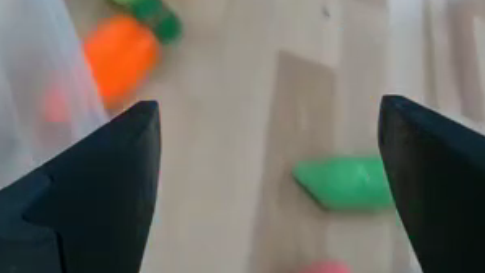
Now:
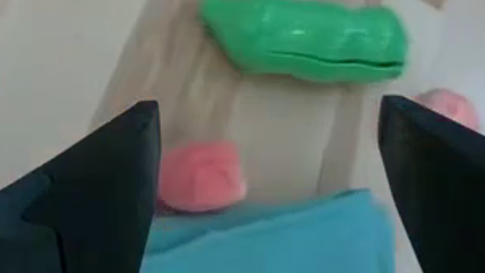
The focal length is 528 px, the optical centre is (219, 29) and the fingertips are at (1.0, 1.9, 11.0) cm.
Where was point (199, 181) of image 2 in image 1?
out of view
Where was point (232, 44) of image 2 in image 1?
[321, 194]
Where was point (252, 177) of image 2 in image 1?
out of view
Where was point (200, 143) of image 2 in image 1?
[315, 263]
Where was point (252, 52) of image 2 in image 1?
[334, 197]
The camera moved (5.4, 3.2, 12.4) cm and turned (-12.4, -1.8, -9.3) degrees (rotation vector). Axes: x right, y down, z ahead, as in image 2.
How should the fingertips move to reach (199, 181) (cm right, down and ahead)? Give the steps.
Match in image 1: out of view, so can't triangulate
Depth ≈ 16.8 cm
Right of the camera = (x - centre x) × depth / focal length = (199 - 219) × 16.8 / 528 = -0.6 cm
Down from the camera = (y - centre y) × depth / focal length = (181 - 29) × 16.8 / 528 = 4.8 cm
From the fingertips = (right, down, depth) - fingertips = (-0.6, 4.8, 16.8) - (1.0, 1.9, 11.0) = (-1.6, 2.9, 5.8) cm
Between the fingers? no
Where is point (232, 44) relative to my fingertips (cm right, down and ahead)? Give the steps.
Match in image 1: (321, 194)
Lens distortion: small
With the camera's turn undone = (321, 194) rotated by (12.4, 1.8, 9.3) degrees = (315, 91)
Disparity in x = 315 - 232 = 83 px
Pixels from centre = 315 - 219 = 96 px
Depth = (focal length × move right - pixels from centre × move ahead) / disparity = (528 × 5.4 - 96 × 12.4) / 83 = (2851.2 - 1190.4) / 83 = 1660.8 / 83 = 20.0 cm
Right of the camera = (x - centre x) × depth / focal length = (232 - 219) × 20.0 / 528 = 0.5 cm
Down from the camera = (y - centre y) × depth / focal length = (44 - 29) × 20.0 / 528 = 0.6 cm
From the fingertips = (right, down, depth) - fingertips = (0.5, 0.6, 20.0) - (1.0, 1.9, 11.0) = (-0.5, -1.3, 9.0) cm
Between the fingers? no
